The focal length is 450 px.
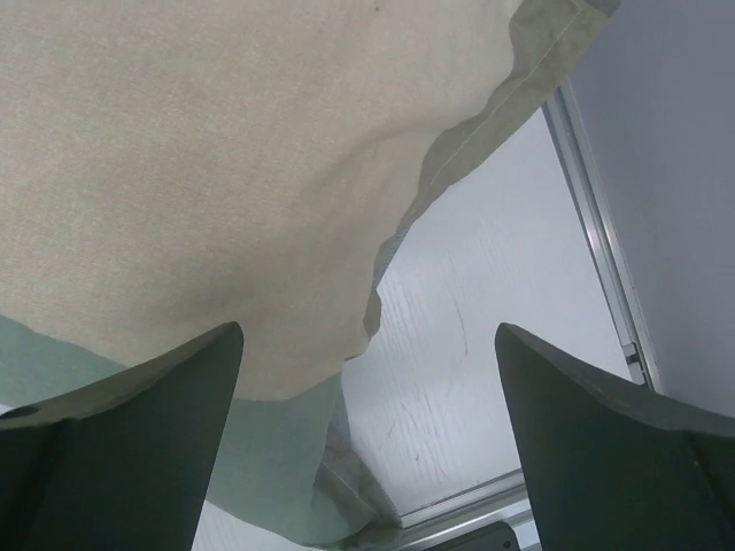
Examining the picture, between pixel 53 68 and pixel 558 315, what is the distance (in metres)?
0.39

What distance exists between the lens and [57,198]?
0.17 m

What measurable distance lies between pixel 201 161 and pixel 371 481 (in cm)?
29.4

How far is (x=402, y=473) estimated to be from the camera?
0.38 meters

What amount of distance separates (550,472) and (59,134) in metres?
0.20

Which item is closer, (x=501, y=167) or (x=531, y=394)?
(x=531, y=394)

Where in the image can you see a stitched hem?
(541, 70)

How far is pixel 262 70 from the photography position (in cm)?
17.7

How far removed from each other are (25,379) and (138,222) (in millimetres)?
83

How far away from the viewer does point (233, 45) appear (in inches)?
6.74

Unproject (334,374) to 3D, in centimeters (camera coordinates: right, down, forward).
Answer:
(-1.9, 5.1, 24.8)

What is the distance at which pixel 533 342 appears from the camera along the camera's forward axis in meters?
0.12

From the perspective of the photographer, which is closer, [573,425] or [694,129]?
[573,425]

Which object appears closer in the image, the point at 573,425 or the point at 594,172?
the point at 573,425

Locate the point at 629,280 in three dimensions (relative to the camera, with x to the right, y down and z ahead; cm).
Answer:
(25.4, -0.1, 43.3)

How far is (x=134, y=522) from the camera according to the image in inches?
3.34

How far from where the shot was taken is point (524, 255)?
1.335 feet

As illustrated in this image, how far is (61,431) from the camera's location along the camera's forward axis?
0.211 ft
